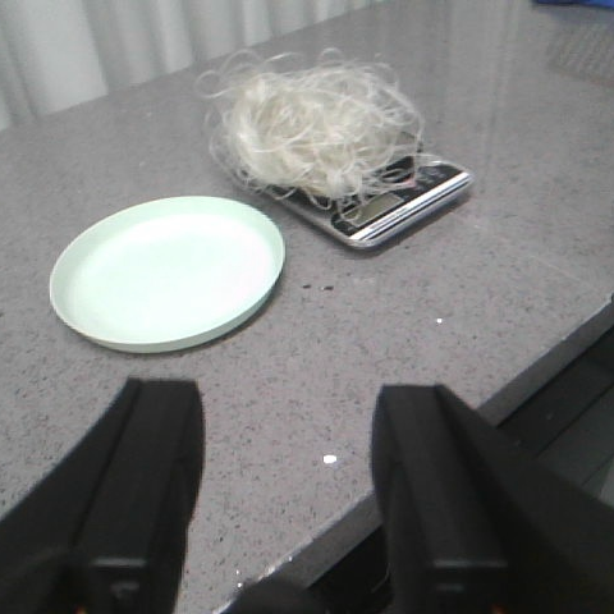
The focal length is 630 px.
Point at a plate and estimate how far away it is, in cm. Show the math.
Position in the image: (169, 274)
Edges: (50, 298), (283, 251)
Size in the image = √((283 - 50)² + (298 - 251)²) = 238 px
Physical size ≈ 17.9 cm
Depth = focal length · physical size / size in the image = 630 · 17.9 / 238 = 47.4 cm
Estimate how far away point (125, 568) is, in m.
0.07
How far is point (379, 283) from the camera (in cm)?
48.5
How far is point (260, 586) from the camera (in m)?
0.33
